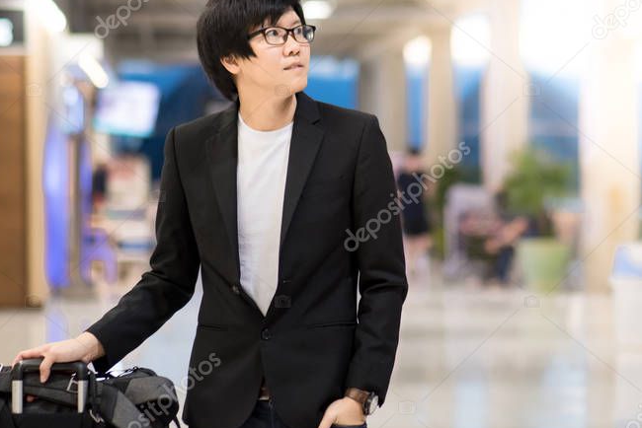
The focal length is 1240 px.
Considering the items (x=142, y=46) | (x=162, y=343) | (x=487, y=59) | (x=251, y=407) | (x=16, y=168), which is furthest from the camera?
(x=142, y=46)

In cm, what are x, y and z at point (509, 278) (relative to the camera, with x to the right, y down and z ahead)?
(261, 90, 1717)

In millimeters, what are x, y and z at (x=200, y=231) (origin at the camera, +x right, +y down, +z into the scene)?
(-212, 30, 2184)

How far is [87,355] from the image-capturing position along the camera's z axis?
2124 millimetres

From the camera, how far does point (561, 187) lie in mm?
16500

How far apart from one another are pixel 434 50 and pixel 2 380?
75.1ft

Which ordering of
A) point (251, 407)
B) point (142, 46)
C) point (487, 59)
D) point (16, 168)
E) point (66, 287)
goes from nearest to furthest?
point (251, 407) < point (16, 168) < point (66, 287) < point (487, 59) < point (142, 46)

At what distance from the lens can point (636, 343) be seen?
970cm

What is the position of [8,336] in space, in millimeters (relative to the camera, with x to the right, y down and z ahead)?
(-2675, 1053, 10682)

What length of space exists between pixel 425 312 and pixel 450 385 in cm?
521

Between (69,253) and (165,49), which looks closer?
(69,253)

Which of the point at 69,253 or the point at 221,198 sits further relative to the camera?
the point at 69,253

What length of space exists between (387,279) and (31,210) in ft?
40.5

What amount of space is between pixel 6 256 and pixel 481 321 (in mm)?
5439

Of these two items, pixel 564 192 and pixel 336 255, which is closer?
pixel 336 255

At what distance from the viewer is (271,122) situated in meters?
2.18

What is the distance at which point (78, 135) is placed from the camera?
60.3 ft

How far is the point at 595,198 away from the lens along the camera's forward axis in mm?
15613

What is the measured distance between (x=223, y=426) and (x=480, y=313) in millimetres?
10949

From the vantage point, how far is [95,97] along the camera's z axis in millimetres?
23680

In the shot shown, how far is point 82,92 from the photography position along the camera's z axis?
62.8 ft

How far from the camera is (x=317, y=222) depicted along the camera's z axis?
6.91 feet

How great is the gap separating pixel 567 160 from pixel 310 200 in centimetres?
1566
